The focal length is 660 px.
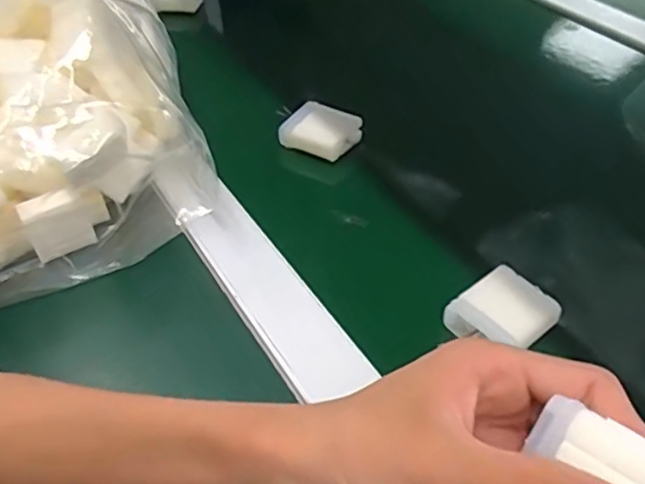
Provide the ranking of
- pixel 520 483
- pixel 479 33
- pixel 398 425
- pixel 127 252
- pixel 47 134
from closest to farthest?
pixel 520 483, pixel 398 425, pixel 47 134, pixel 127 252, pixel 479 33

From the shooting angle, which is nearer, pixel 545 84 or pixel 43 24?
pixel 43 24

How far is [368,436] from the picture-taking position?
0.24 meters

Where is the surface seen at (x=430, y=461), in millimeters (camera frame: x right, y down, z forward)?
(36, 72, 217)

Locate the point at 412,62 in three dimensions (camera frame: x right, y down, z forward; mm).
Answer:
(225, -452, 1657)

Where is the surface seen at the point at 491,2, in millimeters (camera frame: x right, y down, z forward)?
(397, -562, 1544)

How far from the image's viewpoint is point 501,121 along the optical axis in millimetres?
1750

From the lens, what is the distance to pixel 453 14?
5.122 feet

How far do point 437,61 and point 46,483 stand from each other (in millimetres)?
1544

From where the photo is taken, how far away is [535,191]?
1.82 meters

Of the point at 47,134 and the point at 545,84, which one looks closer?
the point at 47,134

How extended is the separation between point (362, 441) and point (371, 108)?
155.3 centimetres

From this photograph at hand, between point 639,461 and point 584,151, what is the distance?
168.7 centimetres

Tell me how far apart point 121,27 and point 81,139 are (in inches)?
4.55

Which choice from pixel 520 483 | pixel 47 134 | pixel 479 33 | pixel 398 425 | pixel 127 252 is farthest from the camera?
pixel 479 33

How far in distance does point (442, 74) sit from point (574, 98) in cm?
34.2

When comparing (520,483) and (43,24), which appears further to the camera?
(43,24)

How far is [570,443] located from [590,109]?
1.61 meters

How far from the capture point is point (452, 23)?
1.58 metres

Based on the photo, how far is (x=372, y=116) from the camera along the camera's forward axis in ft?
5.76

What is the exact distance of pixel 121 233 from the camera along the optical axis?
406 mm

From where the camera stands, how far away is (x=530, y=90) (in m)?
1.70

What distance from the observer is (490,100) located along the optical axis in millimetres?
1720
